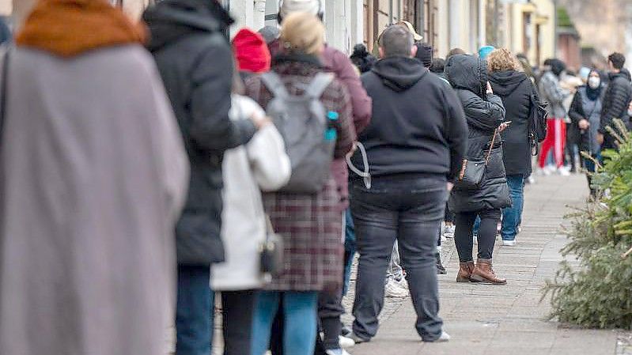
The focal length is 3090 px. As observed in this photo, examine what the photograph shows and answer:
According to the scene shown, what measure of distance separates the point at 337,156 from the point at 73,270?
13.3 ft

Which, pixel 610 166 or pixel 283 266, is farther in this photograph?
pixel 610 166

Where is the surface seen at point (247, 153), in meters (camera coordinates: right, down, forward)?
(-0.25, -0.09, 11.32)

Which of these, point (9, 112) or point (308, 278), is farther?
point (308, 278)

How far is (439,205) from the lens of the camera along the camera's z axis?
15.3 meters

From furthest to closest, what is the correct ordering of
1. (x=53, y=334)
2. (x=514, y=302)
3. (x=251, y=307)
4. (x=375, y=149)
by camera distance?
(x=514, y=302) > (x=375, y=149) > (x=251, y=307) > (x=53, y=334)

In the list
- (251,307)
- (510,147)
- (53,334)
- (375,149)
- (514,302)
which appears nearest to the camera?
(53,334)

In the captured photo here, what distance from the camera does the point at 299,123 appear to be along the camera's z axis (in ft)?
39.9

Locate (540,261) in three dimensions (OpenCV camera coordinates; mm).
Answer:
(1791, 668, 24656)

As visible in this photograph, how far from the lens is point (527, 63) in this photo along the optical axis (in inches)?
1474

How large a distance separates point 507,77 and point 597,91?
15117 millimetres

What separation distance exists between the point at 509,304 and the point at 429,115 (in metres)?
4.12

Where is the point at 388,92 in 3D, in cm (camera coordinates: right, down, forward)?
(36, -42, 1527)

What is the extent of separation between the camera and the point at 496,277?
70.7 ft

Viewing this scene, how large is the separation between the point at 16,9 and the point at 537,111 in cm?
1151

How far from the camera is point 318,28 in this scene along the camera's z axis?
12.6 m

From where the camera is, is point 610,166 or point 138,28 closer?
point 138,28

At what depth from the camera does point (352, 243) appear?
16.5m

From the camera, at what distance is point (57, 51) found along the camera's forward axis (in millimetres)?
9109

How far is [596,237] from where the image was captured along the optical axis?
16562 mm

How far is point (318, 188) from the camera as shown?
1223cm

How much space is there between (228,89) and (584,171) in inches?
306

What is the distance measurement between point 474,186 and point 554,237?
7850mm
